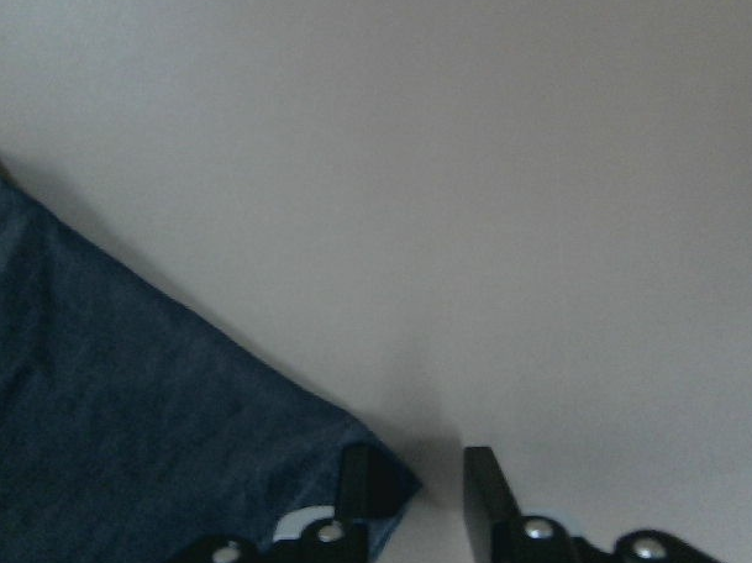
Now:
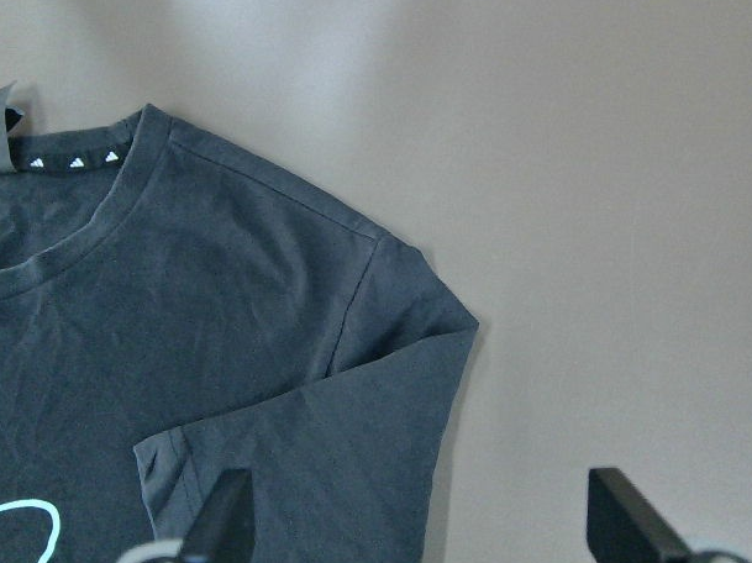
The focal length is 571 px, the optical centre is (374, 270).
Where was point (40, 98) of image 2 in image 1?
out of view
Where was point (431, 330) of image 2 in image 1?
out of view
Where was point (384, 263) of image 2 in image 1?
out of view
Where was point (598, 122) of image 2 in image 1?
out of view
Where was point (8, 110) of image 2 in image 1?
out of view
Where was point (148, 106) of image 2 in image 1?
out of view
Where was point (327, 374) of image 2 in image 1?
out of view
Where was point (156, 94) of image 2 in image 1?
out of view
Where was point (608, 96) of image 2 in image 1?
out of view
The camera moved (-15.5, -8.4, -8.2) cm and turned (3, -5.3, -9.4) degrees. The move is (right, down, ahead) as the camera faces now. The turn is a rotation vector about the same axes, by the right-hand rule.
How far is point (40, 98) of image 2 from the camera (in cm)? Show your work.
In image 1: out of view, so can't triangulate
Depth ≈ 32.2 cm
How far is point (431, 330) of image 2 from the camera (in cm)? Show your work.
In image 1: out of view, so can't triangulate
Depth ≈ 27.4 cm
